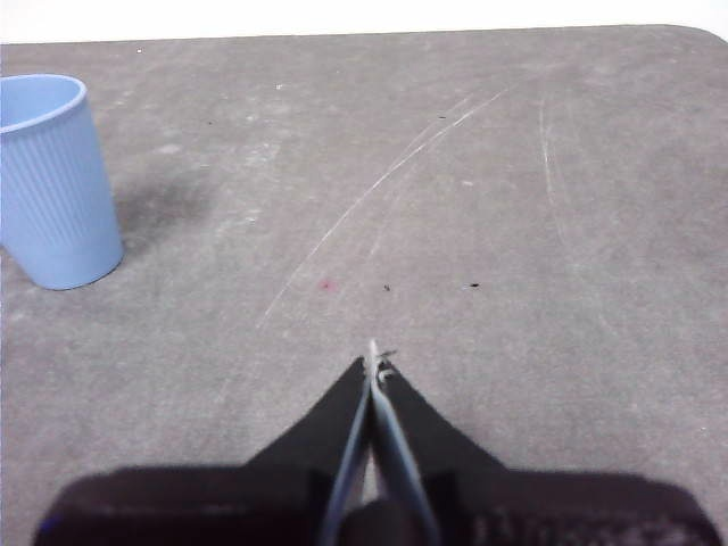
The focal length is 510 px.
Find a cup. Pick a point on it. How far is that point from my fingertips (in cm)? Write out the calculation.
Where the fingertips would meet: pixel (372, 370), depth ≈ 13.4 cm
Cup: pixel (59, 226), depth ≈ 26.4 cm
Forward = object depth - fingertip depth = 26.4 - 13.4 = 13.0 cm
Right of the fingertips ≈ -16.0 cm
Down from the fingertips ≈ -4.9 cm
Total distance = √(forward² + right² + down²) = √(13.0² + (-16.0)² + (-4.9)²) = 21.2 cm
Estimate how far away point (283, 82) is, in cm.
56.4
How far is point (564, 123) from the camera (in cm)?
46.3
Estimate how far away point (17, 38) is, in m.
0.70
